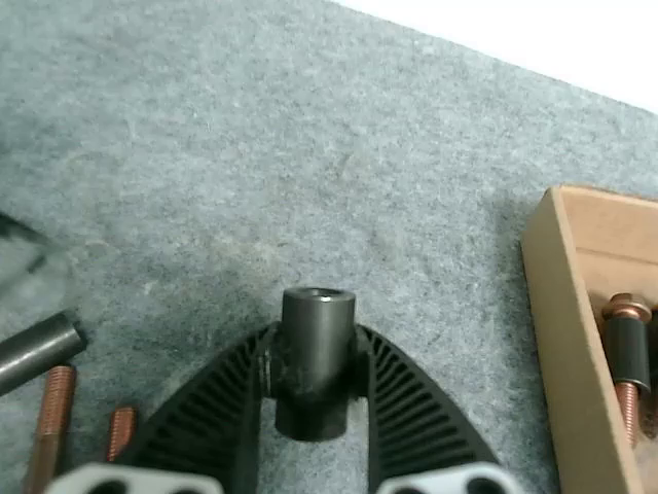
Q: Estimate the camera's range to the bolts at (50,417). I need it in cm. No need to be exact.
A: Looks like 16 cm.
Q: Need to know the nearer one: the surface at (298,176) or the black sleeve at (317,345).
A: Closer: the black sleeve at (317,345)
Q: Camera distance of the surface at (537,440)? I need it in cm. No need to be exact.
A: Approximately 19 cm.
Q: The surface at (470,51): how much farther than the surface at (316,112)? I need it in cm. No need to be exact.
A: Looks like 9 cm.
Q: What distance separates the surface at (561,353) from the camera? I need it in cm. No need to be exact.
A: Its depth is about 19 cm.
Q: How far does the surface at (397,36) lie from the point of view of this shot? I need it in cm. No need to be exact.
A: I'd say 39 cm.
